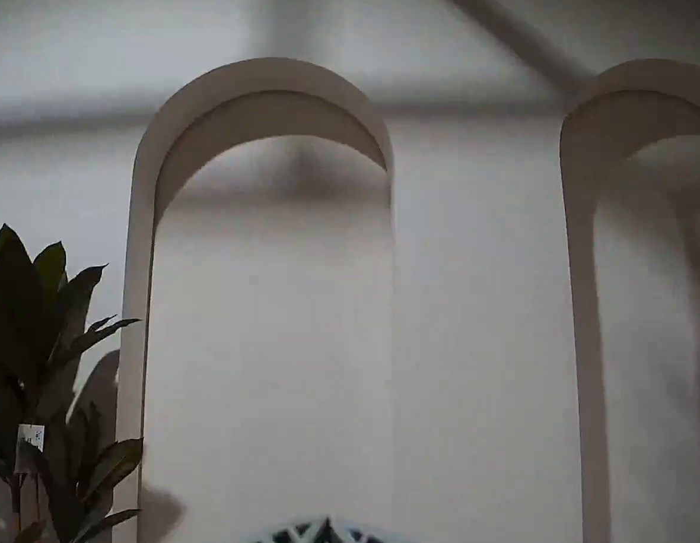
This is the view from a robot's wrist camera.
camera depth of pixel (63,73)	1.89 m
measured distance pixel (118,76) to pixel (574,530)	1.94 m
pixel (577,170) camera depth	1.97 m
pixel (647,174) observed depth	1.96 m
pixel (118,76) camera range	1.88 m
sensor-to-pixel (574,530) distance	1.43 m
